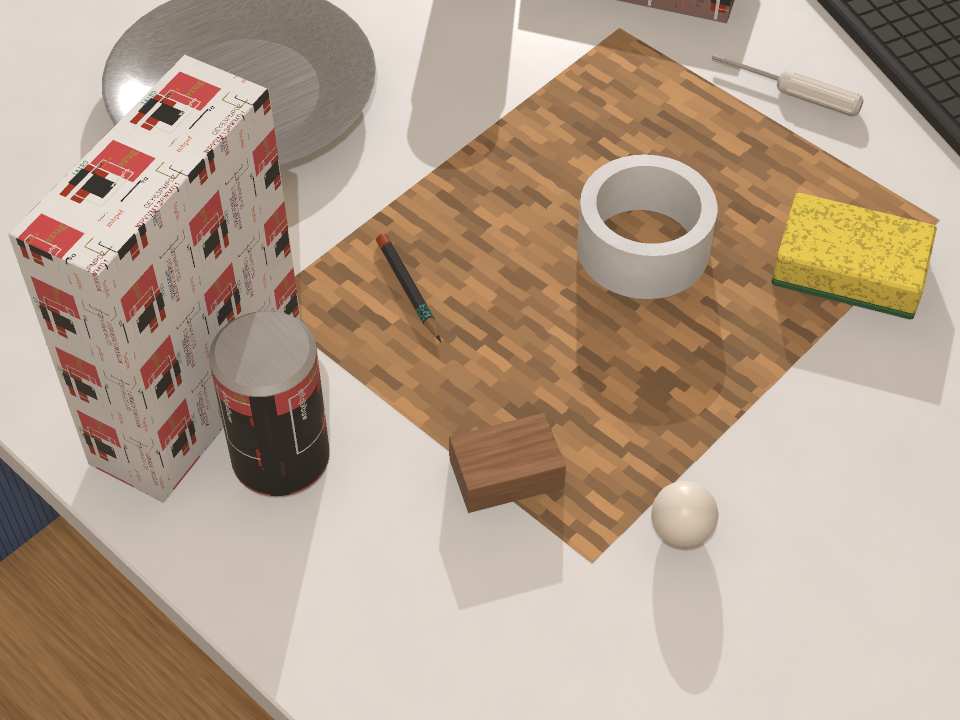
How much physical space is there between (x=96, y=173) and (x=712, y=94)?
565mm

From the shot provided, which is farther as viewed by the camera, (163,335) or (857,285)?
(857,285)

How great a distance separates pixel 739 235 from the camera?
119.7cm

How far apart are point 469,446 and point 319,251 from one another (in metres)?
0.23

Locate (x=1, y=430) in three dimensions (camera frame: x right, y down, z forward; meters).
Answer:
(-0.327, 0.048, 1.088)

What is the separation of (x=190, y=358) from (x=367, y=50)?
385mm

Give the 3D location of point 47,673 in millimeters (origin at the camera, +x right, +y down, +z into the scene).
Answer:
(-533, 386, 1964)

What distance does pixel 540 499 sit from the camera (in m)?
1.06

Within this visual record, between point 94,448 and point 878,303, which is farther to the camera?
point 878,303

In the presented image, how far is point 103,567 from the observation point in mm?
2054

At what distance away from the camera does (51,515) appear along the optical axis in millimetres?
2085

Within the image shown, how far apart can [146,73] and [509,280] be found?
35.7 centimetres

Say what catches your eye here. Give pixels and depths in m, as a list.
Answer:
- pencil [407,284]: 1.155 m

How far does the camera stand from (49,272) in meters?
0.89

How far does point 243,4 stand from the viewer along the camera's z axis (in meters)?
1.33

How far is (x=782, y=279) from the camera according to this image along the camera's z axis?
3.802 feet

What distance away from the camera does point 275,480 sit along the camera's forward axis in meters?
1.04
